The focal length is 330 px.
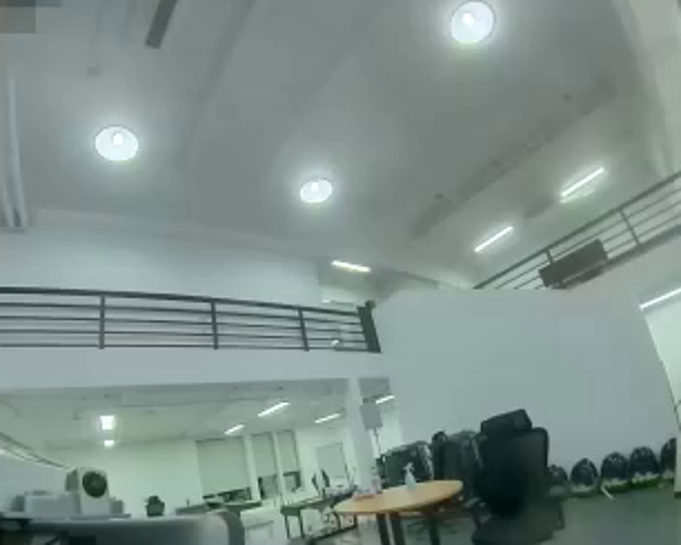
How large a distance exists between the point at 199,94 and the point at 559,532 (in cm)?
562.6

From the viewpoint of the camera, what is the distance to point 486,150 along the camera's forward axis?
523.2 centimetres

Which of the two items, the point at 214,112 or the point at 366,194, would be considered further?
the point at 366,194

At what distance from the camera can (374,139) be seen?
15.535 ft

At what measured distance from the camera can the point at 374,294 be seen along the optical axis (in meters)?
6.311

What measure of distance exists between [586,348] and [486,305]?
55.69 inches

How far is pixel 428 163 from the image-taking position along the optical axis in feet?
17.175

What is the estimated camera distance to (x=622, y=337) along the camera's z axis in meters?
3.245

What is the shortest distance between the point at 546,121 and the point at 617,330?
339.8 cm

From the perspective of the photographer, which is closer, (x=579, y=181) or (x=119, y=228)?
(x=119, y=228)

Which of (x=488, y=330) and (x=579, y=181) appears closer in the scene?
(x=488, y=330)

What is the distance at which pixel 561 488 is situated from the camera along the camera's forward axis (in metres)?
2.880

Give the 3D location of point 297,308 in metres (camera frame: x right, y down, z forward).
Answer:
(-0.646, 0.518, 4.993)

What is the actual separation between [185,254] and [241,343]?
160.7 centimetres

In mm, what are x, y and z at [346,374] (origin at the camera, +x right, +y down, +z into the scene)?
(94, 1478, 4732)

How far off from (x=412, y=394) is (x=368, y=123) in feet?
12.532

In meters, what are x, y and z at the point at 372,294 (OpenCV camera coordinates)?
(0.601, 0.401, 6.287)

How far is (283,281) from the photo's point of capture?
529.4cm

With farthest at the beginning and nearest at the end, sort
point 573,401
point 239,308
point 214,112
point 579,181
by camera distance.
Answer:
point 579,181, point 239,308, point 214,112, point 573,401

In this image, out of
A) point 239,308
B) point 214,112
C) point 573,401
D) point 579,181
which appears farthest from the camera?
point 579,181

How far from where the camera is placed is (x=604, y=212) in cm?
489.6

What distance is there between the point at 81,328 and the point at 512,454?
4.422 m

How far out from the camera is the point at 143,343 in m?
3.457
